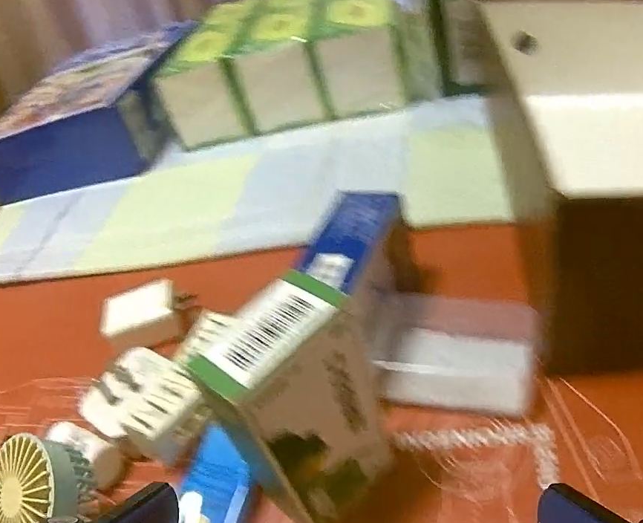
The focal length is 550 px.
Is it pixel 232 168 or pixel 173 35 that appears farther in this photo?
pixel 173 35

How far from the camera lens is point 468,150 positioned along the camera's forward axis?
1.527 ft

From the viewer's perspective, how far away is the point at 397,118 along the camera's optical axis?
0.538 metres

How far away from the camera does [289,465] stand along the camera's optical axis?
0.198 m

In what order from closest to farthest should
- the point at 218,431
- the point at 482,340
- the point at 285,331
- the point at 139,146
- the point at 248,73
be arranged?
1. the point at 285,331
2. the point at 218,431
3. the point at 482,340
4. the point at 248,73
5. the point at 139,146

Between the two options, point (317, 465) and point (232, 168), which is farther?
point (232, 168)

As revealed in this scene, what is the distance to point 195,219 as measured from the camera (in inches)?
18.91

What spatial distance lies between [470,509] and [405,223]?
0.172 metres

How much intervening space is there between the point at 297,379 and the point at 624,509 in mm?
165

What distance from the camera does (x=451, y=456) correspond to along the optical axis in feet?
0.838

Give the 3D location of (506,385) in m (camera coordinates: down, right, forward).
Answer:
(0.063, 0.097, 0.274)

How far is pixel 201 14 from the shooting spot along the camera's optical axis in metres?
1.474

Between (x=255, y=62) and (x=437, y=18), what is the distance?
0.587ft

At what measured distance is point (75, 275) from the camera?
473 mm

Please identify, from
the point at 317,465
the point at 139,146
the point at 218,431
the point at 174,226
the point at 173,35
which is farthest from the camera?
the point at 173,35

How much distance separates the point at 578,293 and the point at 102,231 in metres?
0.431

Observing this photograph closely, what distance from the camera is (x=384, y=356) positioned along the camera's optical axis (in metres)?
0.302

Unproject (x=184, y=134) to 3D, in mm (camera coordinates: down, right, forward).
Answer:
(-140, -147, 578)

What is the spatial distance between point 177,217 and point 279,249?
4.96 inches

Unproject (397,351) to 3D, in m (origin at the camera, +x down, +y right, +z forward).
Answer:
(0.050, 0.042, 0.306)

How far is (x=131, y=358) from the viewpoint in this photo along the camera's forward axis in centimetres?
32.6

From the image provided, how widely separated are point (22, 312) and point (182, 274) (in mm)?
166
